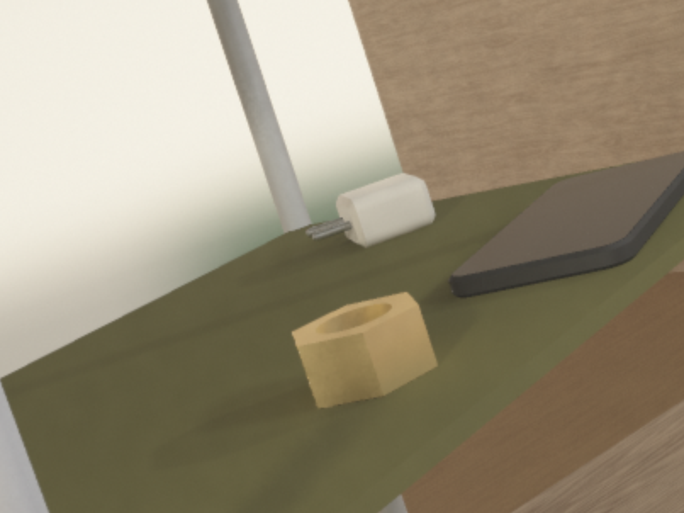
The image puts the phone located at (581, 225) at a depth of 52 cm.
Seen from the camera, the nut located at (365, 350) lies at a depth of 41 cm.
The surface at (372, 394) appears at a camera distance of 42 cm.
